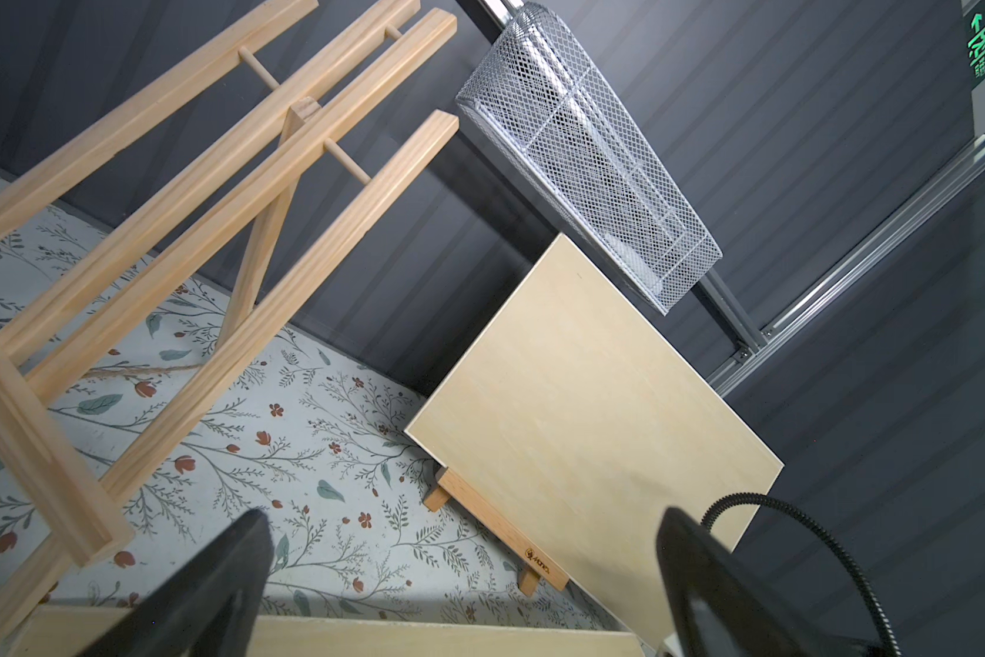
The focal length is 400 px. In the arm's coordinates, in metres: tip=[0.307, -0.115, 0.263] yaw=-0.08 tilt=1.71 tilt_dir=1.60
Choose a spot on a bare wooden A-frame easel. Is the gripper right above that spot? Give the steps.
Bare wooden A-frame easel: at (154, 208)
Spot straight below the gripper: below the picture
Offset right in the picture ~ -0.174 m
Offset up in the picture ~ 0.156 m
Picture right, in the arm's axes = (cos(yaw), sin(yaw)) = (cos(-0.08), sin(-0.08)) = (0.997, -0.080)
Picture up, in the arm's axes = (-sin(yaw), cos(yaw)) = (0.080, 0.997)
Move = offset right * picture right + offset up * picture up = -0.174 * (0.997, -0.080) + 0.156 * (0.080, 0.997) = (-0.161, 0.169) m
Target = tip + move = (0.307, -0.115) + (-0.161, 0.169) = (0.146, 0.054) m
Distance to move = sqrt((-0.161)**2 + 0.169**2) = 0.233 m
Lined up (within 0.02 m)? 0.233 >= 0.02, so no
